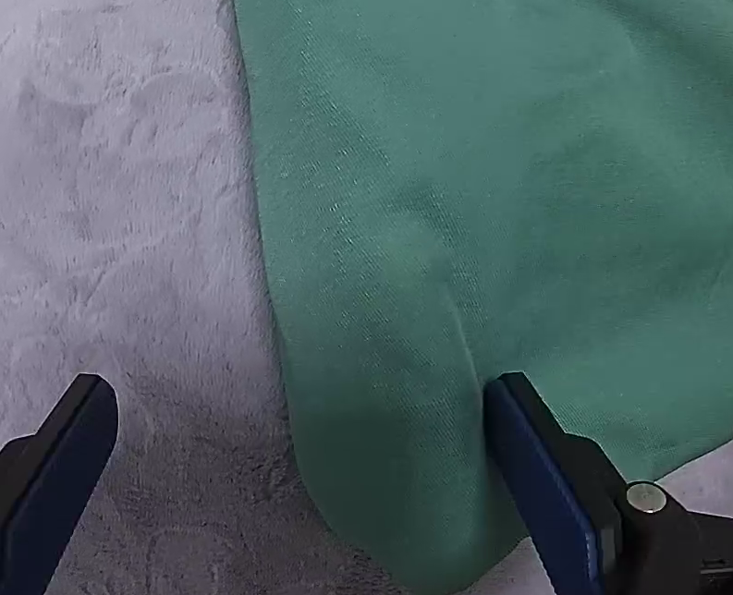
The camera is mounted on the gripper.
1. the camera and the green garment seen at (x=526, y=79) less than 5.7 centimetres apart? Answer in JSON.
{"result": false}
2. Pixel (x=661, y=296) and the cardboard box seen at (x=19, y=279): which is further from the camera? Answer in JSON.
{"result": null}
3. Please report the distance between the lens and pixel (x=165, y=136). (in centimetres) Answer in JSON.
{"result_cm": 15.3}
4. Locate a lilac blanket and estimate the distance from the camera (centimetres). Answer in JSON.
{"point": [16, 115], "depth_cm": 14.1}
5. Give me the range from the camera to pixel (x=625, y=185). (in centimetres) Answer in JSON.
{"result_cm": 14.4}
